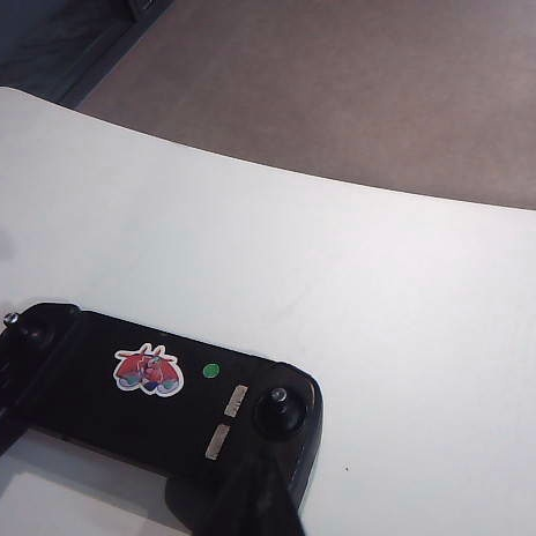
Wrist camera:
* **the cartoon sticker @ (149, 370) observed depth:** 32.0 cm
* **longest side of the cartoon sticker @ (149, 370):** 4.2 cm
